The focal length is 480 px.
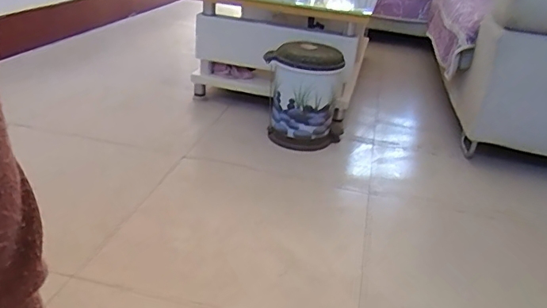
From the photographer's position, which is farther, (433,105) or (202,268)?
(433,105)

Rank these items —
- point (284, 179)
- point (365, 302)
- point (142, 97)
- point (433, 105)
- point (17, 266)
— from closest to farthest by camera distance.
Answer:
point (17, 266)
point (365, 302)
point (284, 179)
point (433, 105)
point (142, 97)

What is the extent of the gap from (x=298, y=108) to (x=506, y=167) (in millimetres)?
746

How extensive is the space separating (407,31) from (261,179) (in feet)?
5.24

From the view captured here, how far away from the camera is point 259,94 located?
1749mm

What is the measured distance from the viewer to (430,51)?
96.88 inches

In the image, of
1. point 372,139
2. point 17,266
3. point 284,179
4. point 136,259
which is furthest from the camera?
point 372,139

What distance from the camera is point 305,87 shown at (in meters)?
1.53

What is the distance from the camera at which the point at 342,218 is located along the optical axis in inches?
52.08

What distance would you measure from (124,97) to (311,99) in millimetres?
1527

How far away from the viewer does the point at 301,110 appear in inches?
60.67

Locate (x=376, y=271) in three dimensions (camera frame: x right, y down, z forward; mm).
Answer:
(236, 269, 1098)

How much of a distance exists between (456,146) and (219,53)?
3.065 ft

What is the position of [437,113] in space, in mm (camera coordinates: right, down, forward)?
(694, -170, 2022)

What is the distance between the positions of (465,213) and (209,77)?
1.05m

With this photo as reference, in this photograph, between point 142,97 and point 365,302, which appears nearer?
point 365,302

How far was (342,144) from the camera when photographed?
1690mm

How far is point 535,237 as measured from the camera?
51.23 inches

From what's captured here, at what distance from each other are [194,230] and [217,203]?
13.0 cm

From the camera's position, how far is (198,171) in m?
1.56

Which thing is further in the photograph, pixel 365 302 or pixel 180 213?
pixel 180 213

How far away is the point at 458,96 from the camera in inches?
69.37

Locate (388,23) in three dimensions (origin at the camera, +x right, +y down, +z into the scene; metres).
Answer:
(0.663, -0.755, 2.763)
